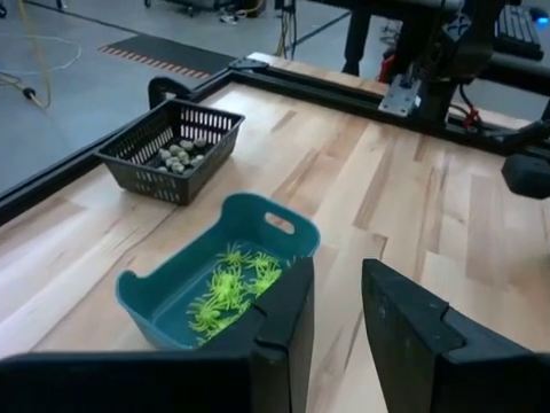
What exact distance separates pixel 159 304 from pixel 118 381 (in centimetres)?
29.7

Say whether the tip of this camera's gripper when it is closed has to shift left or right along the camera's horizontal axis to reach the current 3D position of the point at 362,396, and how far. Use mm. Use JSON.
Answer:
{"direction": "right", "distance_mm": 47}

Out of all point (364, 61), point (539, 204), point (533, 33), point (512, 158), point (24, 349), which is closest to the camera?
point (24, 349)

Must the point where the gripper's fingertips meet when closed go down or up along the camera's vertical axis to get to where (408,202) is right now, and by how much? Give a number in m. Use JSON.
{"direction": "up", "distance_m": 0.025}

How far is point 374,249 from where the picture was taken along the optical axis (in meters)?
0.392

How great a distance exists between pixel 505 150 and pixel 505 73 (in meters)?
0.326

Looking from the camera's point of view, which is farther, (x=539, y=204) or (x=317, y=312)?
(x=539, y=204)

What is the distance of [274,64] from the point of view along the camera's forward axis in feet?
2.469

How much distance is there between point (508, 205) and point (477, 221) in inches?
2.69

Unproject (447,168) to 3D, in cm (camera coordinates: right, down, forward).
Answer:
(25.4, -5.7, 52.6)

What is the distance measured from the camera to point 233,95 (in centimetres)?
65.6

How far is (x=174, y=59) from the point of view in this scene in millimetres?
3025

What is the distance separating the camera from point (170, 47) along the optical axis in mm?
3217

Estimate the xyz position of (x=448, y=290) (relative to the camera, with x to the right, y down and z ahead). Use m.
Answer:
(0.172, 0.084, 0.354)

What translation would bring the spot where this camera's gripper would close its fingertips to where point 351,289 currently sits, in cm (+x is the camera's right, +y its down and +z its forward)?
(5.4, 5.9, 24.1)

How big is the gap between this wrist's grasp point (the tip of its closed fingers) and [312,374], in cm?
20.9

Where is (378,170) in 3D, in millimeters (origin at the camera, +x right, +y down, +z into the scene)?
(145, -50, 509)

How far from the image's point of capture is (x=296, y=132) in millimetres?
573

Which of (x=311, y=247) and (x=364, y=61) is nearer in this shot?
(x=311, y=247)

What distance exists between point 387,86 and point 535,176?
42.9cm

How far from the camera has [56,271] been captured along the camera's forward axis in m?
0.349

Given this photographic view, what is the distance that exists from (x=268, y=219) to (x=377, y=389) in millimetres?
191

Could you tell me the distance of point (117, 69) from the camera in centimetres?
280.9

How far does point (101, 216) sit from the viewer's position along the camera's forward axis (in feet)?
1.339

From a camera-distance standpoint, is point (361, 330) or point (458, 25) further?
point (458, 25)

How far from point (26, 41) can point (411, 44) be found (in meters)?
3.282

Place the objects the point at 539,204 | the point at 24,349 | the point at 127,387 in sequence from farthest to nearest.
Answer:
the point at 539,204 → the point at 24,349 → the point at 127,387
